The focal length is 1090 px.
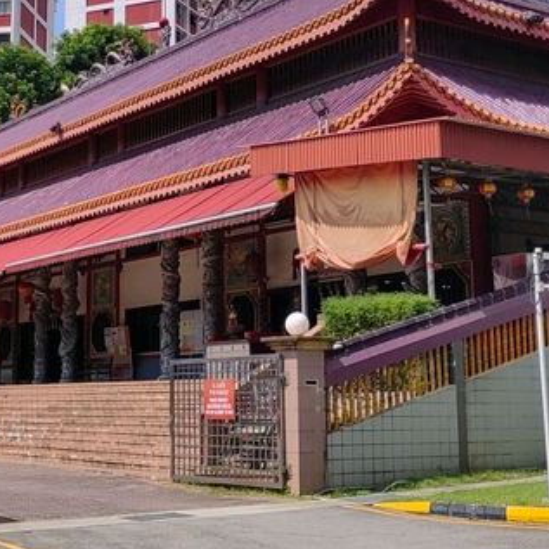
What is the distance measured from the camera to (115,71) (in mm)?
38598

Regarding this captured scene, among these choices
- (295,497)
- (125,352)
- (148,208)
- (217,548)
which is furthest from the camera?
(125,352)

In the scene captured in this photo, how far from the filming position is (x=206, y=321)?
22.6 meters

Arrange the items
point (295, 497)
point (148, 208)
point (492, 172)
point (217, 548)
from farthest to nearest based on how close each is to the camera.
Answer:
point (148, 208), point (492, 172), point (295, 497), point (217, 548)

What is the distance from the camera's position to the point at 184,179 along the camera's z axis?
23939mm

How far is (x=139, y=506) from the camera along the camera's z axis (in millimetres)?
14979

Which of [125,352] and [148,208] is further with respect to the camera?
[125,352]

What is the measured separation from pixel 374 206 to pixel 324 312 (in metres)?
2.41

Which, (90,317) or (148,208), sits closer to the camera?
(148,208)

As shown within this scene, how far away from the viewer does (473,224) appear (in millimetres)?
22173

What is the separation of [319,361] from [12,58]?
50694mm

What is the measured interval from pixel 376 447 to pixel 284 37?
430 inches

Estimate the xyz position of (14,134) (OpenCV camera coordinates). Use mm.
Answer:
(-10147, -5451, 41686)

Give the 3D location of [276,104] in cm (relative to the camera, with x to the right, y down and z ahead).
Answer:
(5, -392, 2505)

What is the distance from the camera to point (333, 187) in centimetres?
1986

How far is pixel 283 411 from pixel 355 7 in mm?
9506

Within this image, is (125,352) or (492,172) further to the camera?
(125,352)

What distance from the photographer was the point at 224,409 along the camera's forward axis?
16.7 meters

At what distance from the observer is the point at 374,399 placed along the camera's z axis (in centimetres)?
1653

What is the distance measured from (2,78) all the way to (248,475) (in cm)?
4969

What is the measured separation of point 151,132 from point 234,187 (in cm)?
826

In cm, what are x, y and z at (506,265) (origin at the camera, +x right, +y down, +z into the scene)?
(441, -19, 2140)

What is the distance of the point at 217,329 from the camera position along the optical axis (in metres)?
22.9
